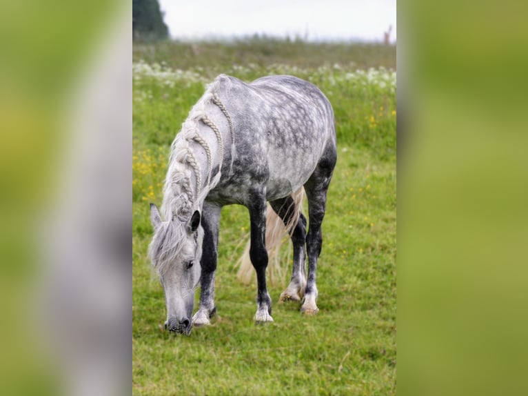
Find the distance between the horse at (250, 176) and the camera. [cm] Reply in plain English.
479 centimeters.

